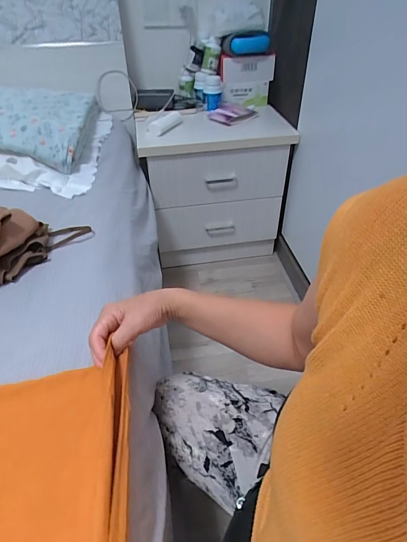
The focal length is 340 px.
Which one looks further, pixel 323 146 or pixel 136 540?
pixel 323 146

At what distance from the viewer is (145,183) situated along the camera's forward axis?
1.01 meters

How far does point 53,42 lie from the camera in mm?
1014

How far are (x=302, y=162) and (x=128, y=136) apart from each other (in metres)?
0.58

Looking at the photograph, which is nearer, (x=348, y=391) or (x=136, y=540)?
(x=348, y=391)

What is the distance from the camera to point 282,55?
1159 millimetres

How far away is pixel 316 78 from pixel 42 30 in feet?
2.58

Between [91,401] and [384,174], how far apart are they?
52.25 inches

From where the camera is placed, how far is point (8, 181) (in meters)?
0.78

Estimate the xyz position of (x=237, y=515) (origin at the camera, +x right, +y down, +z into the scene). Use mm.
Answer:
(41, 294, 412)

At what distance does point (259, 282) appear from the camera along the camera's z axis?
1.24 m

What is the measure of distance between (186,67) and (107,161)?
1.461ft

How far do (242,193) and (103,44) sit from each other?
60.9 cm

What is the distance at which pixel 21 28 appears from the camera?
966 mm

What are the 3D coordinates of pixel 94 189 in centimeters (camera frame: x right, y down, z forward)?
(-25.2, -18.8, 79.0)

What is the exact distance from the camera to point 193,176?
105.5cm

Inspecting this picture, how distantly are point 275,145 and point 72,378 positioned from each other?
0.87 m

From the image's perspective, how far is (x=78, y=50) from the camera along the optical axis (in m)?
1.05

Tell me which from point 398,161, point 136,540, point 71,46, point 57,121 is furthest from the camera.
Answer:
point 398,161

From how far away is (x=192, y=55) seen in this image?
1095 mm

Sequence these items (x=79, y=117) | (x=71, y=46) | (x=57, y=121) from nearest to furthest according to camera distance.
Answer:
(x=57, y=121) < (x=79, y=117) < (x=71, y=46)

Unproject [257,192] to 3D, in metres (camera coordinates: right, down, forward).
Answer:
(0.180, -0.261, 1.144)

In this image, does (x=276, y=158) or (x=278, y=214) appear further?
(x=278, y=214)
